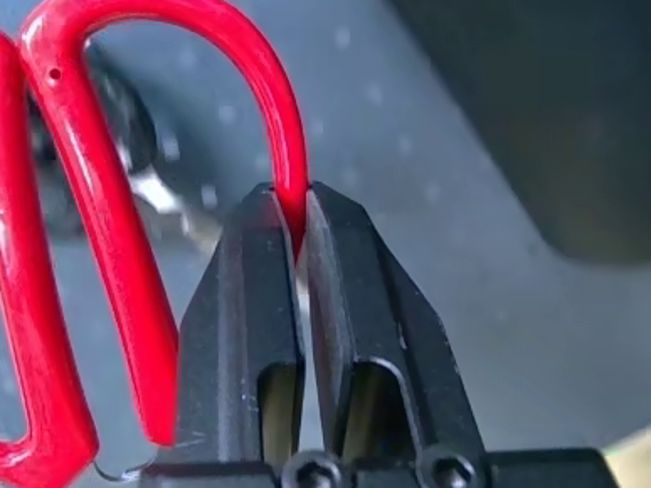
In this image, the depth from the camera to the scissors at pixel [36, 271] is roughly 10.9 cm.
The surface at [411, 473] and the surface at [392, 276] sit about 3.6 cm from each other.
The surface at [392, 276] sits 10.0 cm from the camera.
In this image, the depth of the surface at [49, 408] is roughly 11.3 cm.
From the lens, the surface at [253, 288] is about 9.8 cm away.
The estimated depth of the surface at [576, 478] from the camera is 7.0 cm.
